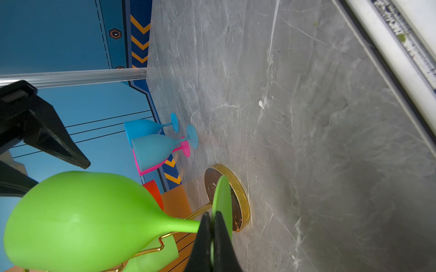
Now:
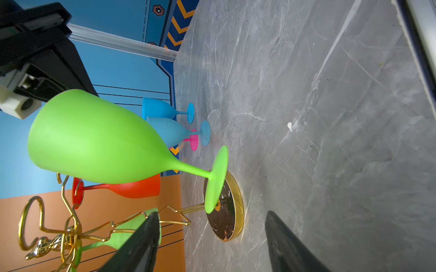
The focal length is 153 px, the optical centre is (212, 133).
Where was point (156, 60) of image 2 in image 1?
[128, 82]
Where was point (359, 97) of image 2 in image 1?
[307, 58]
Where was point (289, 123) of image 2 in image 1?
[260, 101]
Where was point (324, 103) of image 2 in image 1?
[282, 74]
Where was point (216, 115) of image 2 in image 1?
[197, 116]
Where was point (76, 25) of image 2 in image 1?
[38, 73]
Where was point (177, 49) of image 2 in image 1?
[145, 65]
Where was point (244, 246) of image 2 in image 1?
[256, 229]
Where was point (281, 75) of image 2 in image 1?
[240, 60]
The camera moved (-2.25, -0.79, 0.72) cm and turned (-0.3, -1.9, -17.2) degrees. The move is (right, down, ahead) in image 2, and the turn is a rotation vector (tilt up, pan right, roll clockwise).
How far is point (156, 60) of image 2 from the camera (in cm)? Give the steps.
Same point in image 1: (128, 82)
Lens distortion: small, but non-square pixels can throw off triangulation
Estimated depth: about 81.4 cm
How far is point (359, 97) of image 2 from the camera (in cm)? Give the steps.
Same point in image 1: (307, 58)
Lens distortion: small, but non-square pixels can throw off triangulation
Estimated depth: about 16.0 cm
